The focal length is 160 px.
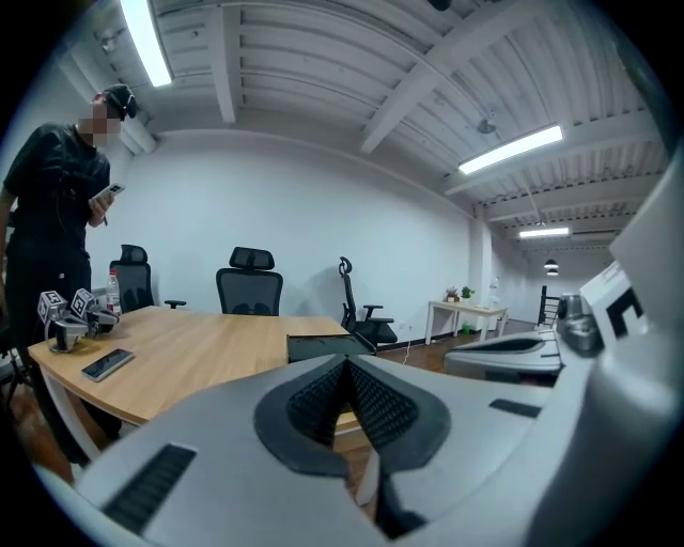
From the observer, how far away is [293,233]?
1.692 meters

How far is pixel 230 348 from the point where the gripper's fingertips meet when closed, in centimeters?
57.6

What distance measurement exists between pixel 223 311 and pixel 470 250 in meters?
4.097

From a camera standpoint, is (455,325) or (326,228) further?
(455,325)

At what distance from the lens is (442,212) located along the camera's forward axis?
2545 mm

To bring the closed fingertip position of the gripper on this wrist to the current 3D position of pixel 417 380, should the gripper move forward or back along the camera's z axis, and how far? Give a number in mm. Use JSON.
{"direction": "back", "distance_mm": 41}

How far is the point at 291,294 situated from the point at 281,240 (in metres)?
0.589

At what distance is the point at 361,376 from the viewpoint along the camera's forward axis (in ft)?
0.290

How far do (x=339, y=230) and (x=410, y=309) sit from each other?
154.1cm

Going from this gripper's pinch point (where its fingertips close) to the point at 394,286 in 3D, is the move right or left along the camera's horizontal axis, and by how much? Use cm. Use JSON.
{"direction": "right", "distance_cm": 69.0}

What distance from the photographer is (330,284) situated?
6.075 feet

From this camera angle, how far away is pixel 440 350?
2.119m

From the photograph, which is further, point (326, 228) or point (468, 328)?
point (468, 328)

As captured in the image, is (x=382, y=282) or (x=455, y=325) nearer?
(x=382, y=282)

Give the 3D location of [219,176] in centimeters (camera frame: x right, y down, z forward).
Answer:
(-139.1, -109.3, 137.1)

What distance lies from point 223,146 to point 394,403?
8.223 ft

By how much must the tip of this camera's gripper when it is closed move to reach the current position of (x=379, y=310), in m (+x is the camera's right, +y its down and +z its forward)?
(0.466, 0.426, 1.975)

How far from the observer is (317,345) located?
1.468 ft

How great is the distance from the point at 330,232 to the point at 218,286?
1.272 m

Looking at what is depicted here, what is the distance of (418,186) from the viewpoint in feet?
7.363

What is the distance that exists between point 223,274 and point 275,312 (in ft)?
1.632

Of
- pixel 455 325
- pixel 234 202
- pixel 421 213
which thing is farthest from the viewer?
pixel 455 325

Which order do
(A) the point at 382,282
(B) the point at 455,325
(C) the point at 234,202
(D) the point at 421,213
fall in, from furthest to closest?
(B) the point at 455,325
(D) the point at 421,213
(A) the point at 382,282
(C) the point at 234,202

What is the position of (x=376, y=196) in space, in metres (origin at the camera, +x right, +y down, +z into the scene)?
(0.441, -1.068, 2.041)

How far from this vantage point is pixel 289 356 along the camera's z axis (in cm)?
35.6

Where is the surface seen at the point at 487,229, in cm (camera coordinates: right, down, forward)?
(324.2, -102.5, 286.0)

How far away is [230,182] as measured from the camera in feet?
4.660
